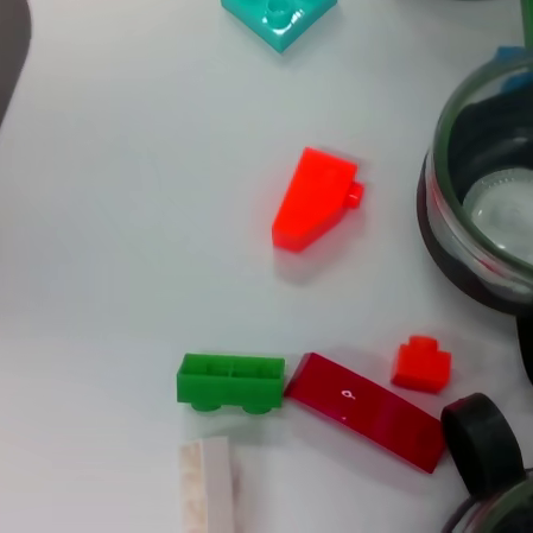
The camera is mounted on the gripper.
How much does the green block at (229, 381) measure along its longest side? It measures roughly 3.1 cm.
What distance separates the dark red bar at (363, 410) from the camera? It's 21.0 cm away.
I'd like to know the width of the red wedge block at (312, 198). roughly 2.0 cm
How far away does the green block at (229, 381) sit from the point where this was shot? 20.9 cm, roughly.
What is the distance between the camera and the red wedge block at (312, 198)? 23.0 cm, roughly.
